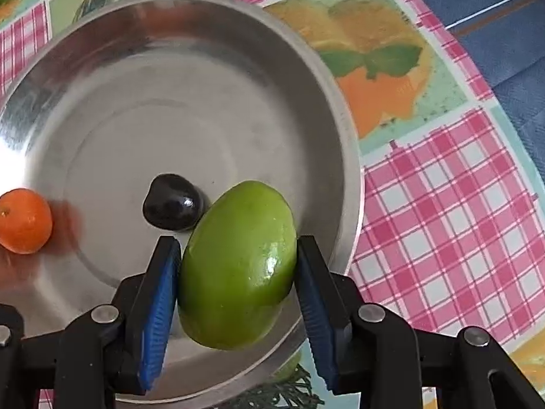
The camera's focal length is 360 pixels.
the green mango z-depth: 4 inches
